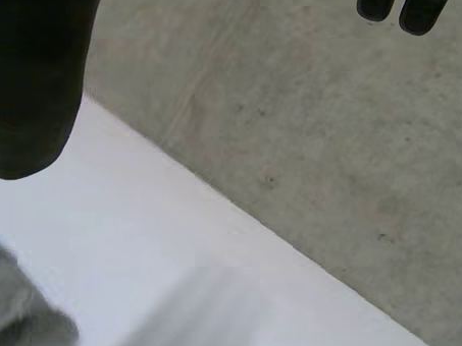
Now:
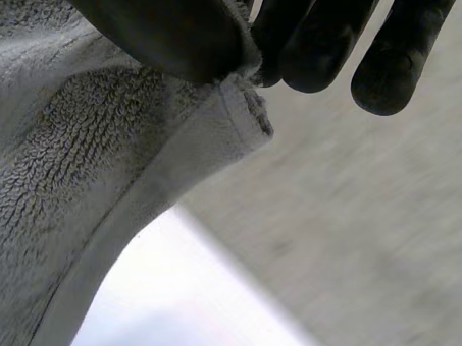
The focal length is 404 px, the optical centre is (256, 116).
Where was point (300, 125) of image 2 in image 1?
[276, 77]
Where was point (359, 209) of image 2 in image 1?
[332, 139]
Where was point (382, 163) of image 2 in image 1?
[347, 100]
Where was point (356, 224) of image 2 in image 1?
[330, 152]
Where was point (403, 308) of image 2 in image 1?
[373, 212]
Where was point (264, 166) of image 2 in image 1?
[250, 115]
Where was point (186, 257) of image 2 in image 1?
[195, 197]
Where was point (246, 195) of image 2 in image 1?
[238, 141]
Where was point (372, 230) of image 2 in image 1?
[344, 155]
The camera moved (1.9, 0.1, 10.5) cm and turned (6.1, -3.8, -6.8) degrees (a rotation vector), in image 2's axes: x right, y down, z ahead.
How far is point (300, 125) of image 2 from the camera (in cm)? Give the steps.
In image 1: (276, 77)
Lens distortion: small
Without the rotation = (276, 77) rotated by (-6.1, 3.8, 6.8) degrees = (305, 124)
Disparity in x = 305 - 300 = 5 px, too small to triangulate
Depth by eye ~ 57.1 cm
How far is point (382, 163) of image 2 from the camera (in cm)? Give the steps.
In image 1: (347, 100)
Lens distortion: small
Without the rotation = (347, 100) rotated by (-6.1, 3.8, 6.8) degrees = (375, 156)
Disparity in x = 375 - 382 = -7 px, too small to triangulate
Depth by eye ~ 52.8 cm
